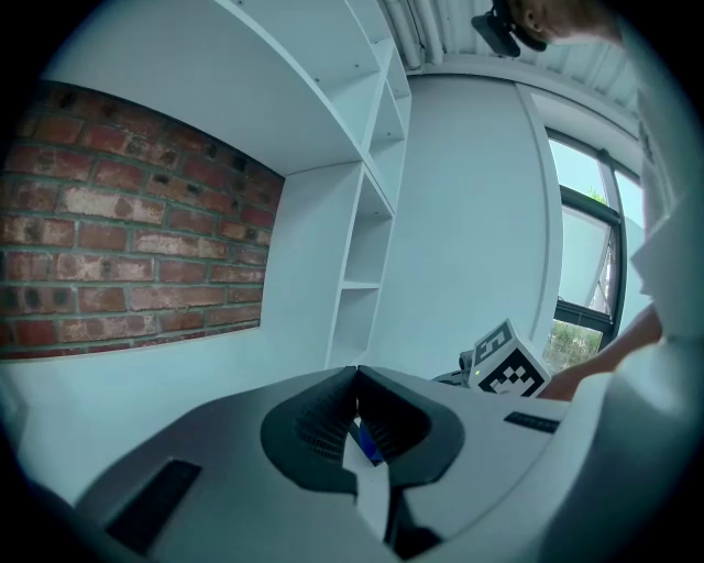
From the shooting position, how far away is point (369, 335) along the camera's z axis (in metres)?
0.572

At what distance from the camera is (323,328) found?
0.328 m

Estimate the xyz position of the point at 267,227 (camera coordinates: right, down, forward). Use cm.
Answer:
(-27.7, -17.6, 46.9)

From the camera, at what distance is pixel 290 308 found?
363mm

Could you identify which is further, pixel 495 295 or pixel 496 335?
pixel 495 295

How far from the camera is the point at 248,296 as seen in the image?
45.4cm

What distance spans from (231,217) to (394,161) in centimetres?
56.9

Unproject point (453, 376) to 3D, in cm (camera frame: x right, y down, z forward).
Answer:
(14.4, 13.9, 20.8)

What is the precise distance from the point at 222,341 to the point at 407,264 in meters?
0.819

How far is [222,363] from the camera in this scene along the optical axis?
32.0 centimetres

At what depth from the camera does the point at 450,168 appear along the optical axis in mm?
730

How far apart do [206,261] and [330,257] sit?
32.0 centimetres

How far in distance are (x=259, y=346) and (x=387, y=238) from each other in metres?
0.520

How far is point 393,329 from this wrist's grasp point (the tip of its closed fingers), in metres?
0.813

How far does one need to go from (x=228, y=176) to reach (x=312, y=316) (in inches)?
16.29

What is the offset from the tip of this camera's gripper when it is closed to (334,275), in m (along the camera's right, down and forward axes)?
(-0.050, -0.068, 0.209)

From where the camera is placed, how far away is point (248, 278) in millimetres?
445

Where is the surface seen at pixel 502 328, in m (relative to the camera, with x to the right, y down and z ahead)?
(0.171, 0.053, 0.156)

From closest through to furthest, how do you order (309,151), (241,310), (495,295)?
1. (309,151)
2. (241,310)
3. (495,295)

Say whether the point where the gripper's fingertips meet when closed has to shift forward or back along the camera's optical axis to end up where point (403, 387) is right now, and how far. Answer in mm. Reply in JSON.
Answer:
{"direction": "back", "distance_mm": 33}

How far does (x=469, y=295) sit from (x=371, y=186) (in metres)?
0.681

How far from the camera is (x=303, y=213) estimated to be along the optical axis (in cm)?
35.1

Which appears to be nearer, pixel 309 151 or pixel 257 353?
pixel 309 151

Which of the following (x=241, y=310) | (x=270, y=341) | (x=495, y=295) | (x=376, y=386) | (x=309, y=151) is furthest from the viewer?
(x=495, y=295)

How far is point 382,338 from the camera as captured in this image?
901mm

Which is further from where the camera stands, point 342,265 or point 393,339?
point 393,339

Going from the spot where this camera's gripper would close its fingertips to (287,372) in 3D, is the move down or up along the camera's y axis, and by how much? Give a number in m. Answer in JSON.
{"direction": "down", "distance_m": 0.169}
